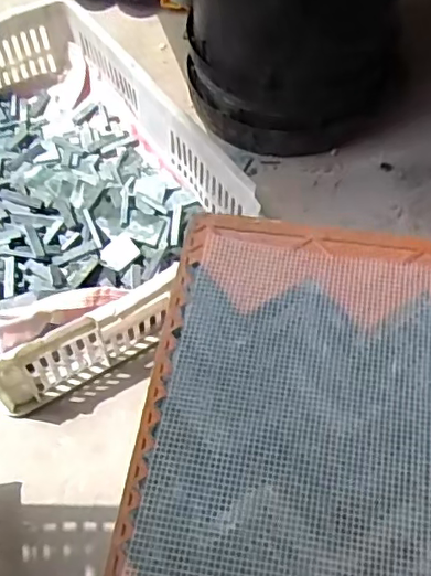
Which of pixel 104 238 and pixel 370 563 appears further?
pixel 104 238

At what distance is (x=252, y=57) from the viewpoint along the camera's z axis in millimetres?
927

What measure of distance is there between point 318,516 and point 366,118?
0.76m

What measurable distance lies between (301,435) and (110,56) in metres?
0.72

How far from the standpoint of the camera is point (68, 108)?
104.5 cm

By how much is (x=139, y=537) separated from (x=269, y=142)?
726 mm

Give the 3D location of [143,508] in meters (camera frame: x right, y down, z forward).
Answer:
(-0.047, 0.145, 0.421)

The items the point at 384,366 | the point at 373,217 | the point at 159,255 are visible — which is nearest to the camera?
the point at 384,366

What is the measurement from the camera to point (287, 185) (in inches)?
39.97

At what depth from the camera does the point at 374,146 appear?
104.1 centimetres

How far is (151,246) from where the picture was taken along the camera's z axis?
867mm

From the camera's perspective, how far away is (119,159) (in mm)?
993

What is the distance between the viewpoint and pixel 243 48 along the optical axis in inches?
36.20

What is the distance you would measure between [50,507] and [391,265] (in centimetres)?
48.0

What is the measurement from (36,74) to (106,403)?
1.846 ft

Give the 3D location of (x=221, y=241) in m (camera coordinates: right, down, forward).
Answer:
(0.004, -0.038, 0.541)

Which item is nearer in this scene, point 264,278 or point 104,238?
point 264,278

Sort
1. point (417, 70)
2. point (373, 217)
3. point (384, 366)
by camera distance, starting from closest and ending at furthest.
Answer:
1. point (384, 366)
2. point (373, 217)
3. point (417, 70)

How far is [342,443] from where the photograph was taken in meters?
0.45

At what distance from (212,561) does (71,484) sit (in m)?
0.39

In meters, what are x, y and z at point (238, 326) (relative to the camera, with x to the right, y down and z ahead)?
(0.017, 0.029, 0.498)

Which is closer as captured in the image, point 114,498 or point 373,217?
point 114,498

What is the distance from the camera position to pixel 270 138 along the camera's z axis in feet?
3.31
